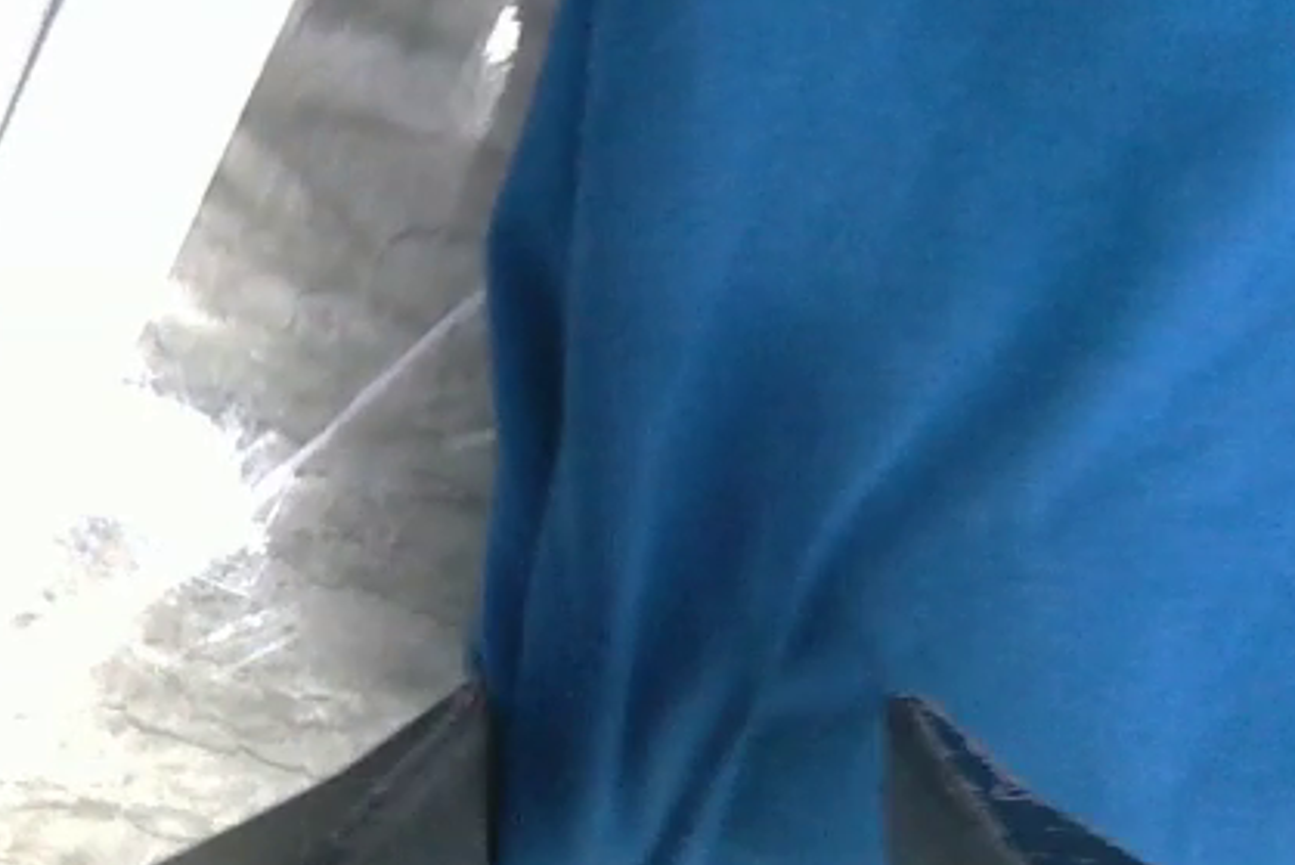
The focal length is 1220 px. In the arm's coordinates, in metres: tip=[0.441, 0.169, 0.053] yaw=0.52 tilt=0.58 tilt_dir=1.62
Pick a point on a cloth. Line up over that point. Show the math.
Cloth: at (1113, 292)
Where the gripper would land: (654, 641)
Error right in the picture ≈ 0.067 m
Error up in the picture ≈ 0.046 m
Picture right, in the arm's axes = (cos(yaw), sin(yaw)) = (cos(0.52), sin(0.52)) = (0.868, 0.497)
Picture up, in the arm's axes = (-sin(yaw), cos(yaw)) = (-0.497, 0.868)
Move = error right × picture right + error up × picture up = 0.067 × (0.868, 0.497) + 0.046 × (-0.497, 0.868) = (0.035, 0.073) m
New position = tip + move = (0.441, 0.169) + (0.035, 0.073) = (0.476, 0.242) m
Distance to move = √(0.035² + 0.073²) = 0.081 m
Already lined up (within 0.02 m)? 0.081 ≥ 0.02, so no
